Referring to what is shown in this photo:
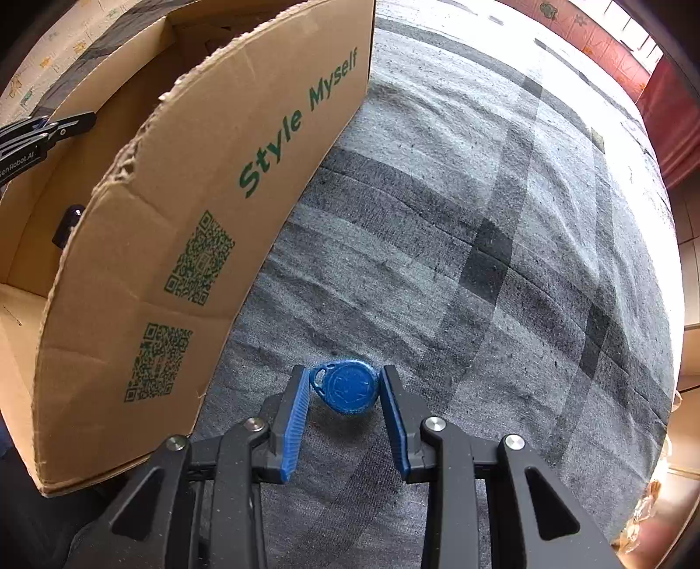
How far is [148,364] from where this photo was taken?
79 millimetres

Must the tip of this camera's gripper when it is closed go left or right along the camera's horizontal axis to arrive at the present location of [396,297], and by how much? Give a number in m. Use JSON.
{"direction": "right", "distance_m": 0.027}

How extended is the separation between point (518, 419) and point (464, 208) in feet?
0.462

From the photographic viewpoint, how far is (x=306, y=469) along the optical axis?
0.424 ft

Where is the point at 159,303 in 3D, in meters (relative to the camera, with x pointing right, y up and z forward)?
(-0.065, 0.000, 0.078)

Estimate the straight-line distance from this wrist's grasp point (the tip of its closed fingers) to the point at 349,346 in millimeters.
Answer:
19

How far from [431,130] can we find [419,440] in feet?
0.672

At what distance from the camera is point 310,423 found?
0.442ft

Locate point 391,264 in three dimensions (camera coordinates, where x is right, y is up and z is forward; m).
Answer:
(0.027, 0.023, 0.151)

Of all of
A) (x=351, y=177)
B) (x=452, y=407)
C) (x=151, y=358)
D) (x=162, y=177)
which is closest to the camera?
(x=162, y=177)

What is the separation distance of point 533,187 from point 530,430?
0.594 ft

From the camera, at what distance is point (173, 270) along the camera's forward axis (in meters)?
0.080

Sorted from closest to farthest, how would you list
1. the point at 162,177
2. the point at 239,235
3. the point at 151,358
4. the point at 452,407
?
the point at 162,177 → the point at 151,358 → the point at 239,235 → the point at 452,407

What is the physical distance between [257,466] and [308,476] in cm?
8.4

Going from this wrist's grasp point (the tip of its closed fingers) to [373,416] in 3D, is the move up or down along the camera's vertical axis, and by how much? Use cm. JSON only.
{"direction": "down", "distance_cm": 2.3}

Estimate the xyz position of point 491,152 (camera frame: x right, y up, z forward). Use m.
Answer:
(0.119, 0.123, 0.169)

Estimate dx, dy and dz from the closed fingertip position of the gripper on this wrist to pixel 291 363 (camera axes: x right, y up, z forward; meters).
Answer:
(-0.030, 0.005, 0.012)

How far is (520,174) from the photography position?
0.165 meters

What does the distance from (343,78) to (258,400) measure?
19.7 centimetres

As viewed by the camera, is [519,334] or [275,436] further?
[519,334]

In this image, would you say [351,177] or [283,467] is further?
[351,177]

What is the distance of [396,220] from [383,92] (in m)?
0.135

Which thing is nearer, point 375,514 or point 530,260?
point 375,514

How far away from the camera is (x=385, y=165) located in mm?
163

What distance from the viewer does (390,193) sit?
15.9 centimetres

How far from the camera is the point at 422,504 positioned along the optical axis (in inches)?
4.91

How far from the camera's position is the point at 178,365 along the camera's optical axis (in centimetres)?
10.0
